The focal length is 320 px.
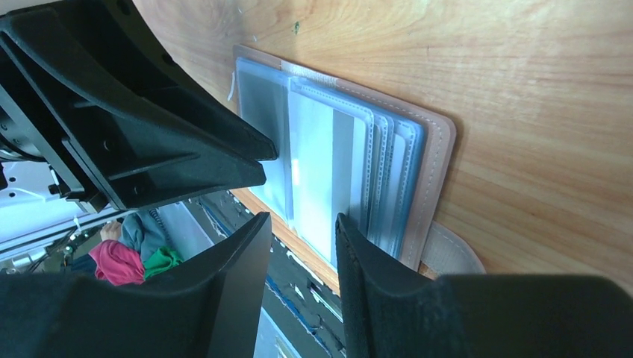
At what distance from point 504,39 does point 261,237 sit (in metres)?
0.10

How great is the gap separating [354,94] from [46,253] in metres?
0.91

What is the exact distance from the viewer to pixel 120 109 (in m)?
0.14

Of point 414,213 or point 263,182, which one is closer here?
point 414,213

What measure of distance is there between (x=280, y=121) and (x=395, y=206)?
83mm

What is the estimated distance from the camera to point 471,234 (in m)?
0.11

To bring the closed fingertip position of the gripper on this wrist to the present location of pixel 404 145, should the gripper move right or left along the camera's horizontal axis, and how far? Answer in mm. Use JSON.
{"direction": "right", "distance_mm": 37}

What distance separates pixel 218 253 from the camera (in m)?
0.09

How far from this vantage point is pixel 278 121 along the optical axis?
0.18 m

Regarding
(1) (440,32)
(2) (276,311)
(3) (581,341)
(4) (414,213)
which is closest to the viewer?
(3) (581,341)

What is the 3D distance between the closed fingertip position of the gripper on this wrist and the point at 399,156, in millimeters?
57

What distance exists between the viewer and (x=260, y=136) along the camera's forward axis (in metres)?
0.19

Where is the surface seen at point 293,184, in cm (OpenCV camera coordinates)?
(-1.1, 0.4, 18.3)

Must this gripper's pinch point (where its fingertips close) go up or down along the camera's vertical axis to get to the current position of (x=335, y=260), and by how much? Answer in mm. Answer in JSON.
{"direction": "down", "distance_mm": 26}

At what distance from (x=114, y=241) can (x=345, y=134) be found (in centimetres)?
91.3

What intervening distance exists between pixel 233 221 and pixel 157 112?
0.20 metres

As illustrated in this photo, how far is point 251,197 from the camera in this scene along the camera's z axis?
27.6cm

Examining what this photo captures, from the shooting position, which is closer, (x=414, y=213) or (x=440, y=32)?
(x=440, y=32)

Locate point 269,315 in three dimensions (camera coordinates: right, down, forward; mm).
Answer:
(-45, 144, 331)

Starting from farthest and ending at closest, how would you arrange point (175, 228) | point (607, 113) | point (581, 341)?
point (175, 228) > point (607, 113) > point (581, 341)

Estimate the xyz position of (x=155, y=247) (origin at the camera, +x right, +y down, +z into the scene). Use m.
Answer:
(-0.400, 0.178, 0.808)

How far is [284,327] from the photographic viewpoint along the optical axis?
0.30 m

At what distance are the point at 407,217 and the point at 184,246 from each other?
63.9 centimetres

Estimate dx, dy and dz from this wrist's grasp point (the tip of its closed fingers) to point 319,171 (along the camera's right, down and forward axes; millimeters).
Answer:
(9, -22, 7)

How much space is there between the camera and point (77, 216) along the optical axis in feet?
2.47

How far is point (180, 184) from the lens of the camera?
181 mm

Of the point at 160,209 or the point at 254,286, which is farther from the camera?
the point at 160,209
